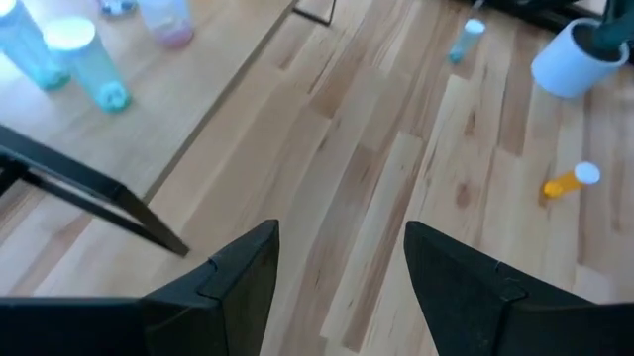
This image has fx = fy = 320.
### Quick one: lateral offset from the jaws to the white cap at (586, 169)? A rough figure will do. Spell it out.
Thirty-one centimetres to the right.

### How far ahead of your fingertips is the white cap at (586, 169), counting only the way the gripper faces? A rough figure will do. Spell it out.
Twenty-seven centimetres.

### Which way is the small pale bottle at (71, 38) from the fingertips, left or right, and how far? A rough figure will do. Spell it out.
Fifteen centimetres to the left.

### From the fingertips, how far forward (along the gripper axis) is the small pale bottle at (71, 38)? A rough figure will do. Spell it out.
Ten centimetres.

